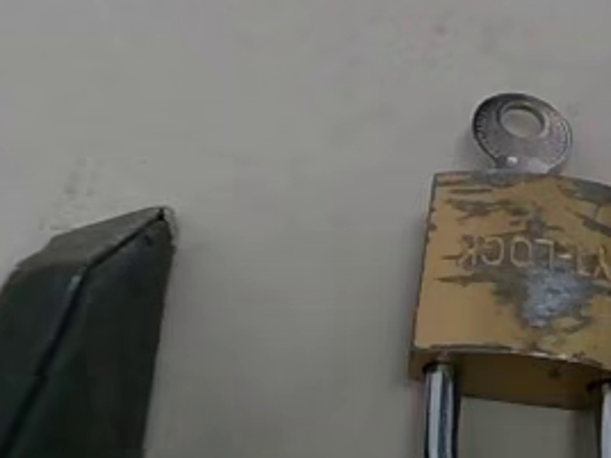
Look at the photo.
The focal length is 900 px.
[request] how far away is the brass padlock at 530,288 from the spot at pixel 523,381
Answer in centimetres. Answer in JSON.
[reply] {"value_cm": 1.0}
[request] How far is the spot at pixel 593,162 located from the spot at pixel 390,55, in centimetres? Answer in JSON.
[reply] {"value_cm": 3.1}
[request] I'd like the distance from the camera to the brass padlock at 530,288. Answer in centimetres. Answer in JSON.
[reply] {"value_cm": 9.0}
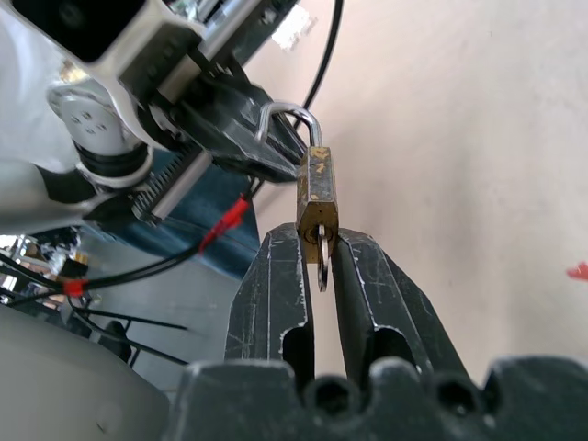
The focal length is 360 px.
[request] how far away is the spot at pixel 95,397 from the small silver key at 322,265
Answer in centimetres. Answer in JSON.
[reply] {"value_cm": 21.4}
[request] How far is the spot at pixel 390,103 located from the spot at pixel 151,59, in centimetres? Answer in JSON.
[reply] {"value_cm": 19.5}
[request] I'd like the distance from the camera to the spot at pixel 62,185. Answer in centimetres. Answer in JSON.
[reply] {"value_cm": 29.9}
